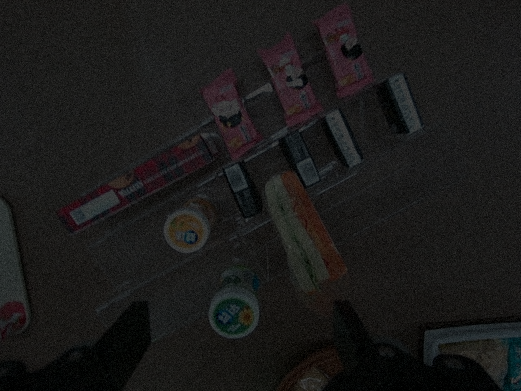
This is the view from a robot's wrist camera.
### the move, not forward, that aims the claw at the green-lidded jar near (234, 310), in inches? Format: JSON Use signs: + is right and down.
{"right_in": -0.9, "down_in": 3.6}

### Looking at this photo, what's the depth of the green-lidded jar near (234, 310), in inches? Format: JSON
{"value_in": 13.3}

